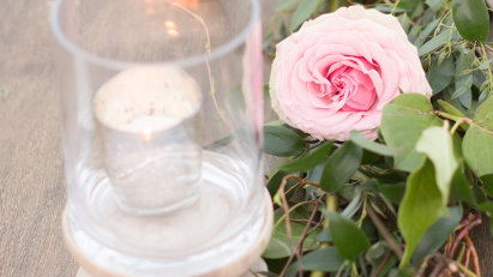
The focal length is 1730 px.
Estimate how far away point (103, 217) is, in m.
0.881
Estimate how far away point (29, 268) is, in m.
0.971
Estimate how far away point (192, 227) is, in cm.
87.8
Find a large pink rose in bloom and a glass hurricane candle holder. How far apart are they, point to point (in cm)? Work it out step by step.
Large pink rose in bloom: pixel (343, 72), depth: about 96.0 cm
Glass hurricane candle holder: pixel (163, 160), depth: about 87.9 cm
Gap across the image: about 10.2 cm
Depth gap = 96.0 - 87.9 = 8.1 cm
Straight-line distance = sqrt(gap across the image^2 + depth gap^2) = sqrt(10.2^2 + 8.1^2) = 13.0 cm
